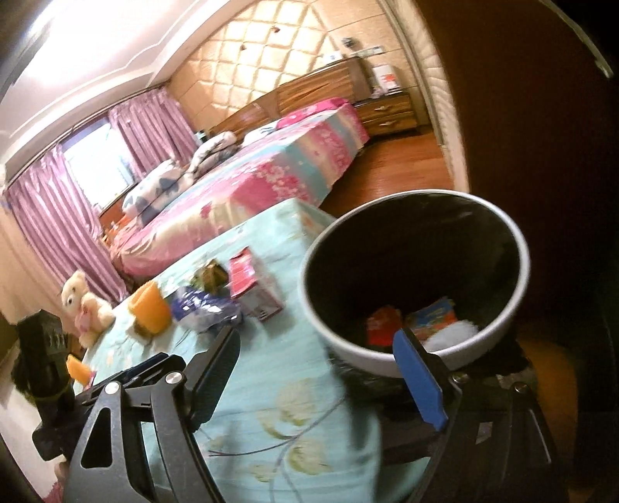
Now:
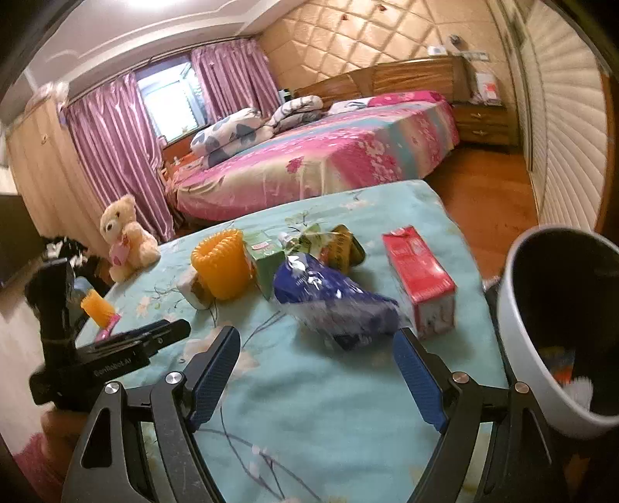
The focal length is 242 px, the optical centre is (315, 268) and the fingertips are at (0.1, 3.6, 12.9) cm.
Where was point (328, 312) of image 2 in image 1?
[197, 317]
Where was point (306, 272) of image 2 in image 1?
[184, 298]
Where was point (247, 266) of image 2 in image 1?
[166, 305]
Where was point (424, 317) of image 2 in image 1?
[252, 308]
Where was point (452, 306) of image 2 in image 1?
[270, 295]
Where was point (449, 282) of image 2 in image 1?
[255, 280]
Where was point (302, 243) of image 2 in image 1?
[196, 278]
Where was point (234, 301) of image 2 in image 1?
[164, 331]
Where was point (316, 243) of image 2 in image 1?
[200, 276]
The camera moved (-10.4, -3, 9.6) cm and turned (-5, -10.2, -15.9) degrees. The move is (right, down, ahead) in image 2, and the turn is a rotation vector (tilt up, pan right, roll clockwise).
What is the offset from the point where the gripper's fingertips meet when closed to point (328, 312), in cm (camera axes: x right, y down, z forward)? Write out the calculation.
In image 1: (197, 317)
Lens distortion: too large to triangulate
Estimated depth ≈ 16.7 cm
Right of the camera = (x − centre x) × depth ÷ focal length = (328 − 315) × 16.7 ÷ 242 = 0.9 cm
Down from the camera = (y − centre y) × depth ÷ focal length = (312 − 268) × 16.7 ÷ 242 = 3.0 cm
Offset = (right, down, depth) − fingertips = (0.9, 3.0, 16.7) − (0.1, 3.6, 12.9) = (0.8, -0.6, 3.8) cm
Between the fingers? no
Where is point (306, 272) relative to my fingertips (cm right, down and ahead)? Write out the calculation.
In image 1: (184, 298)
Lens distortion: too large to triangulate
Estimated depth ≈ 19.0 cm
Right of the camera = (x − centre x) × depth ÷ focal length = (306 − 315) × 19.0 ÷ 242 = -0.7 cm
Down from the camera = (y − centre y) × depth ÷ focal length = (272 − 268) × 19.0 ÷ 242 = 0.3 cm
Offset = (right, down, depth) − fingertips = (-0.7, 0.3, 19.0) − (0.1, 3.6, 12.9) = (-0.8, -3.3, 6.1) cm
Between the fingers? no
